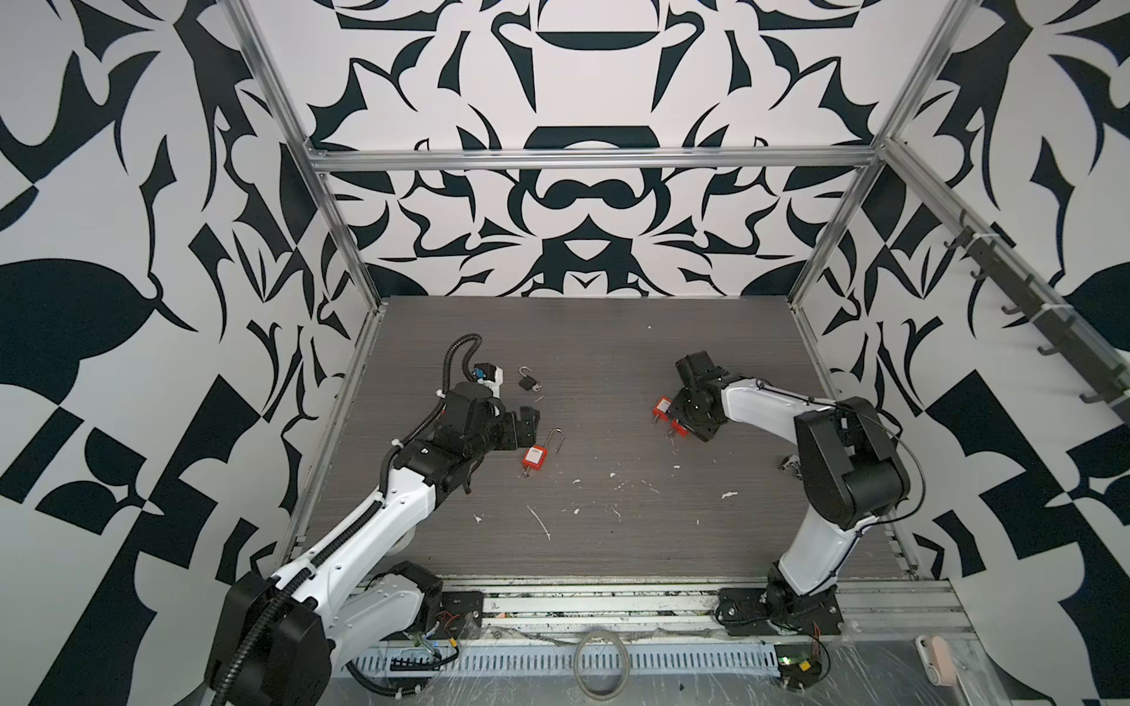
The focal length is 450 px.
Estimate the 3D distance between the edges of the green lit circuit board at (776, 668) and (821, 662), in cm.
7.1
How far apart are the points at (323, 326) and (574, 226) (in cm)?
65.1
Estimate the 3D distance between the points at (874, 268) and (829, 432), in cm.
65.7
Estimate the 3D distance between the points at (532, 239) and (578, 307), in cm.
23.4
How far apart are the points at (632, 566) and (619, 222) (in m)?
0.770
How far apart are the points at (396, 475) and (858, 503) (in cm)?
53.7
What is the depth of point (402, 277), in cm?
123.2
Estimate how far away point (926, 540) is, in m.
0.840
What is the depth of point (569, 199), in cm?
106.2
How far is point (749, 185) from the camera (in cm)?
103.7
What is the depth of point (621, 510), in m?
0.874
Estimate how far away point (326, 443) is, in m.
1.021
